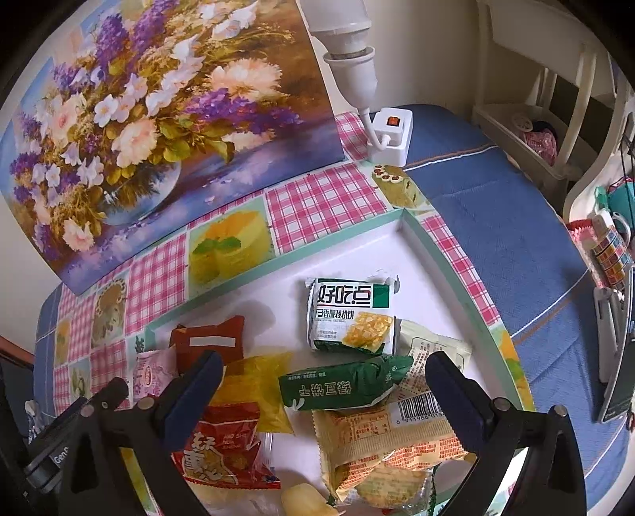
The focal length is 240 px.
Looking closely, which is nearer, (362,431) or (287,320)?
(362,431)

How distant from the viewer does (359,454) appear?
9.9 centimetres

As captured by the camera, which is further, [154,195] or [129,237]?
[129,237]

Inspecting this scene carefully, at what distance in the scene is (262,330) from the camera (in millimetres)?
211

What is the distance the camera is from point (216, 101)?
7.93 inches

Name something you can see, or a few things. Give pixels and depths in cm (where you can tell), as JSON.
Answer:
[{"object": "white-and-green biscuit packet", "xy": [351, 316], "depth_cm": 17.3}, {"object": "red packet", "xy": [222, 449]}, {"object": "tan cracker packet", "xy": [389, 445], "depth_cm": 9.8}, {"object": "green packet", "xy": [345, 385], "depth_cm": 12.8}, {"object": "shallow white tray", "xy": [337, 254], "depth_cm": 22.6}]

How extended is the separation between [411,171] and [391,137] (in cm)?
5.0

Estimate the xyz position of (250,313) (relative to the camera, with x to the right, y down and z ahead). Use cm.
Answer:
(-6.7, 3.2, 22.1)

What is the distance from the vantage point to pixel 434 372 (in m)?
0.09

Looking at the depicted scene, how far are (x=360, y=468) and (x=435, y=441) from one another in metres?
0.04

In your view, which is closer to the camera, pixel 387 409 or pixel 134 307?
pixel 387 409

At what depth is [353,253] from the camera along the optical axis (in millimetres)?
226

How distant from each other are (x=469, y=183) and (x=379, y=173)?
11.4 cm

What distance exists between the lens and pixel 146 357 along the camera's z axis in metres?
0.17

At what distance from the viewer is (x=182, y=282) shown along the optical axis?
26.0cm

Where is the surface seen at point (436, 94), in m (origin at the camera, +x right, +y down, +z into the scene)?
(0.215, -0.347, 0.321)

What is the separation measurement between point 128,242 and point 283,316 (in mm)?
295

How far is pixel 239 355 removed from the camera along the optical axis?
0.20 meters
